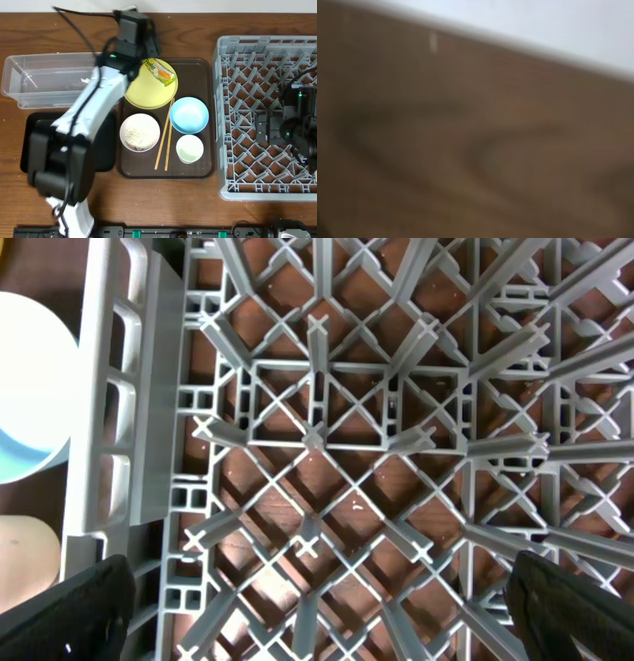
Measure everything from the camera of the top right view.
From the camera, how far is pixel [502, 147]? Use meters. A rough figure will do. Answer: 0.32 metres
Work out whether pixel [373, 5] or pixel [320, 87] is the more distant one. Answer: pixel [373, 5]
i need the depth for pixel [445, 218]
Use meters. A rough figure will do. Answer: 0.28 metres
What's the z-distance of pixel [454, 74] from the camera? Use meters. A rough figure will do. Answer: 0.33 metres
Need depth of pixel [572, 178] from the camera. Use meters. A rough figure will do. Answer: 0.34 metres
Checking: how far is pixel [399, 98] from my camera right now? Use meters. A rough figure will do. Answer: 0.30 metres
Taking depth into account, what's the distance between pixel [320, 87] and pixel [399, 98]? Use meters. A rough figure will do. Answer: 0.05 metres
